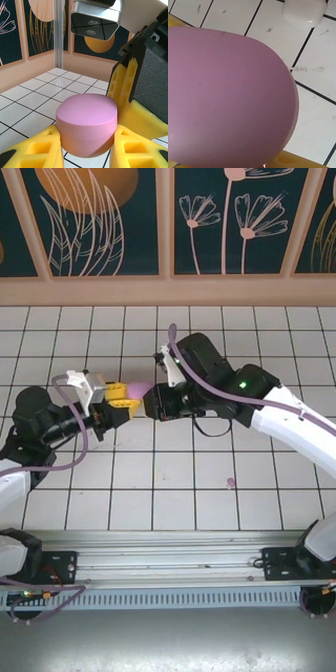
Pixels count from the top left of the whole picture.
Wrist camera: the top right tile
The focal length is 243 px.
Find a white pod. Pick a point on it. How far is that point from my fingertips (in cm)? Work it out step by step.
Where the fingertips would meet: at (246, 161), depth: about 9.3 cm
White pod: at (304, 6), depth: about 33.6 cm
Forward = object depth - fingertip depth = 33.6 - 9.3 = 24.3 cm
Right of the fingertips: about 8.5 cm
Down from the fingertips: about -12.5 cm
Distance = sqrt(forward^2 + right^2 + down^2) = sqrt(24.3^2 + 8.5^2 + (-12.5)^2) = 28.6 cm
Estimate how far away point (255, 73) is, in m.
0.066
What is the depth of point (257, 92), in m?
0.065
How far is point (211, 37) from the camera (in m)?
0.073
